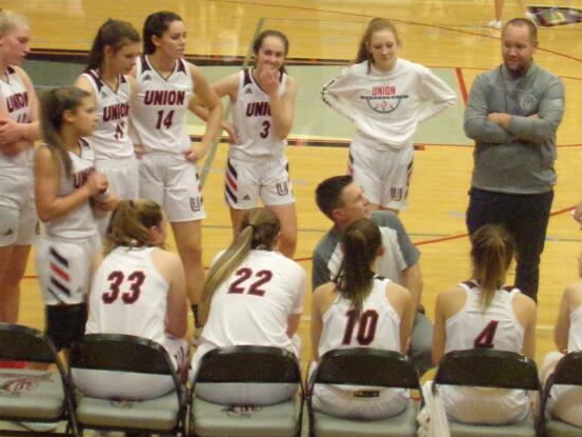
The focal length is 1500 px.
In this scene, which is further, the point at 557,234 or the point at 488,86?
the point at 557,234

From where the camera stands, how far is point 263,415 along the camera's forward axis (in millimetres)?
5904

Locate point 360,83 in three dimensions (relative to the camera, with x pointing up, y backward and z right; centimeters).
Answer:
(69, -768, 36)

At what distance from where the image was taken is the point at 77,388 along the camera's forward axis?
6.03m

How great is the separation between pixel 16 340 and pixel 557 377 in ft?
6.98

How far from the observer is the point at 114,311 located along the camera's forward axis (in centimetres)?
605

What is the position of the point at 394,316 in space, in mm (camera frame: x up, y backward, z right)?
(-392, -6019, 414)

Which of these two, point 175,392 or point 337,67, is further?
point 337,67

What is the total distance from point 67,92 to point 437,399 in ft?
6.83

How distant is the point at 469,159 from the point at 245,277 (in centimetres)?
574

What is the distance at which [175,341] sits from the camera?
625 cm

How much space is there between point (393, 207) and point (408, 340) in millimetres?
1623

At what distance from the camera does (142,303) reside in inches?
238

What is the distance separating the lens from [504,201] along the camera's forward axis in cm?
740

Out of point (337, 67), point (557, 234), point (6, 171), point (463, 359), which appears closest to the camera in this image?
point (463, 359)

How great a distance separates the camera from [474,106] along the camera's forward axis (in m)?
7.40

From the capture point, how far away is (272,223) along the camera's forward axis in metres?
6.09

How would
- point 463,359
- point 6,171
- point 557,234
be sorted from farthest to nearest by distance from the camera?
point 557,234 > point 6,171 > point 463,359

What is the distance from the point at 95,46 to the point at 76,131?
0.69 meters

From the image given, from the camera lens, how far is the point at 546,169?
24.1 feet

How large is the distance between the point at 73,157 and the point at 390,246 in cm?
147

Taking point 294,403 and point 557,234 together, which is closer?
point 294,403

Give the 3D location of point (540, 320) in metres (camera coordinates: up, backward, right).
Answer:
(-0.58, -8.42, 1.41)
